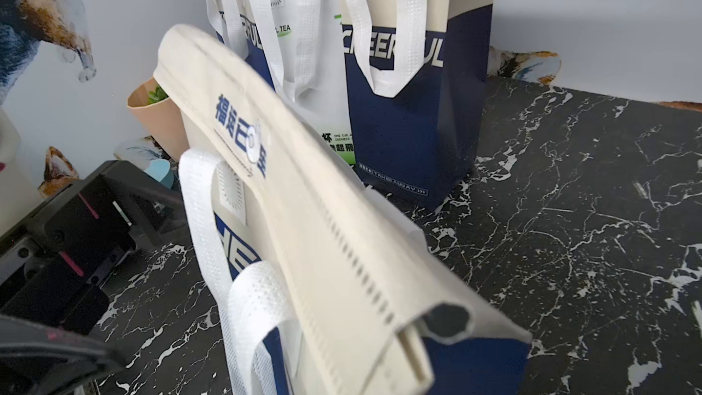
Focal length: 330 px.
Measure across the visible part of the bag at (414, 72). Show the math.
Actual size ~ 14.4 cm
Edge pixels: (346, 72), (485, 72)
Size in pixels = 485 - 346 = 139 px
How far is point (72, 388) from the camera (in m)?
0.17
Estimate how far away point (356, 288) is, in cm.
7.2
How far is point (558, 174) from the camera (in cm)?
38.6
